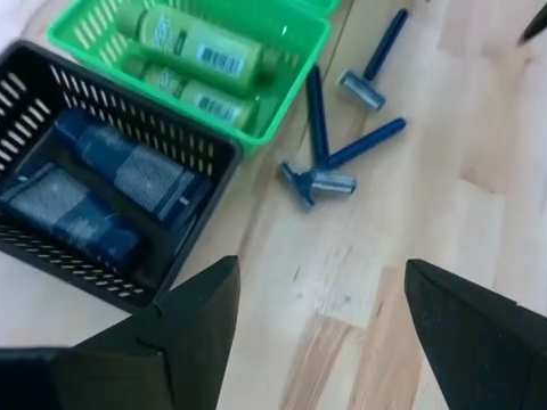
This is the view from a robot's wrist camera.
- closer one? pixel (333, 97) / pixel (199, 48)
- Pixel (199, 48)
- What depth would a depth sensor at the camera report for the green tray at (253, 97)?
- 275 millimeters
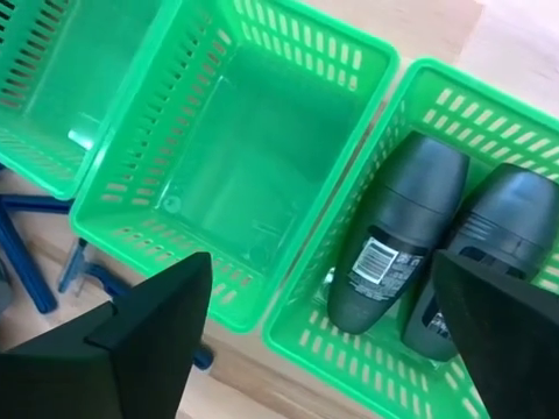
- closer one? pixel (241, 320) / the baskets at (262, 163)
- Pixel (241, 320)
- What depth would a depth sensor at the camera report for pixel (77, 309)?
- 264 millimeters
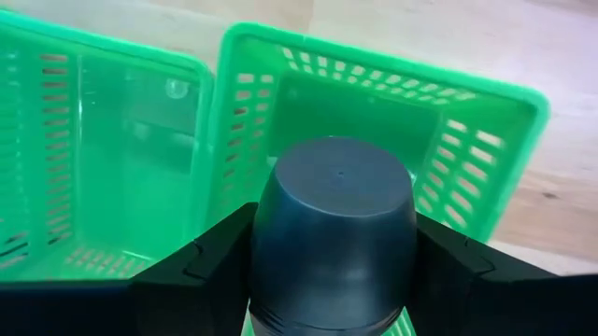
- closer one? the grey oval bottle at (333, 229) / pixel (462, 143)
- The grey oval bottle at (333, 229)
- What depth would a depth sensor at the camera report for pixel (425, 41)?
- 146 millimeters
